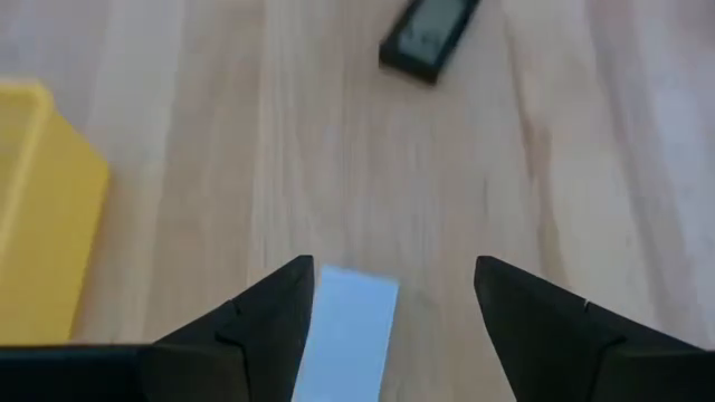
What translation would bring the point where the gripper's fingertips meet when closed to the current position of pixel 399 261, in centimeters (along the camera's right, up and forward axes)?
(0.8, -0.8, 6.0)

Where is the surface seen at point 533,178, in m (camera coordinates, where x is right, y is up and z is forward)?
(0.086, 0.013, 0.179)

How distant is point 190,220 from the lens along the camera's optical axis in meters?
0.178

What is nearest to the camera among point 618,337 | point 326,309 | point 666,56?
point 618,337

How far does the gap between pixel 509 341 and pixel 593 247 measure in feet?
0.365

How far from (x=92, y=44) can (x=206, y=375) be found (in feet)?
0.786

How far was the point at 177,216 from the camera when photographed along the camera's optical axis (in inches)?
7.04

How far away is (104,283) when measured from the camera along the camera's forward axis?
0.171 meters

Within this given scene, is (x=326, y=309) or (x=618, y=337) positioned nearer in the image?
(x=618, y=337)

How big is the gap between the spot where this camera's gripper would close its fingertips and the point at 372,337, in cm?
5.3

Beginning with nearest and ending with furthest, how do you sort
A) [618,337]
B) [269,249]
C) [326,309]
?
[618,337] < [326,309] < [269,249]

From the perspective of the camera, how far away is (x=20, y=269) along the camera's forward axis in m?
0.126

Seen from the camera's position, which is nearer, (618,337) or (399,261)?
(618,337)

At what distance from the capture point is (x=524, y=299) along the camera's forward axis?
0.263 ft

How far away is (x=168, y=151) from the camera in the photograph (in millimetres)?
188

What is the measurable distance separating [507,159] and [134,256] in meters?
0.190

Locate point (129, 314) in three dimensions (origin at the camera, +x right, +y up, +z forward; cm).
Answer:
(-10.8, -5.1, 16.6)

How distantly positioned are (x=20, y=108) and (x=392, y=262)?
171 millimetres

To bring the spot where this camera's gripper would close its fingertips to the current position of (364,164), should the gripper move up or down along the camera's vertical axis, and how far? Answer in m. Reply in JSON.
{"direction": "up", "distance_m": 0.039}

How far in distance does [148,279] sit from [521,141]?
0.196 m

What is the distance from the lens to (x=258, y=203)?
0.179m

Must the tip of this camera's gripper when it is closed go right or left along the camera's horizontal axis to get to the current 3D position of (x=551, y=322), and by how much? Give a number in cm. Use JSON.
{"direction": "right", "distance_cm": 2.7}

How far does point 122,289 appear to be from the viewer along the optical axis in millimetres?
170

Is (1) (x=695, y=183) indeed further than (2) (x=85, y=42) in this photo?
No

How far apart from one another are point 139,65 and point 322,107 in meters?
0.109

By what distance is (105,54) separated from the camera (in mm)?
206

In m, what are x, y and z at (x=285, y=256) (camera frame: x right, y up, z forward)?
(-0.036, -0.024, 0.172)
